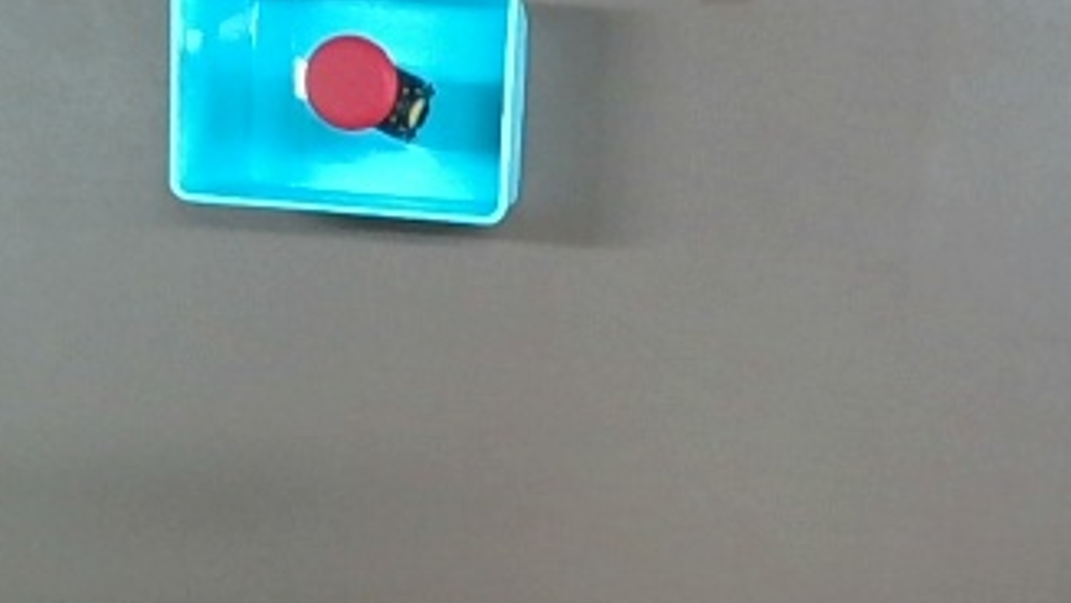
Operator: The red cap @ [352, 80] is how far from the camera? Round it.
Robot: Approximately 52cm
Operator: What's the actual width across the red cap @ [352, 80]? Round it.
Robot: Approximately 4cm
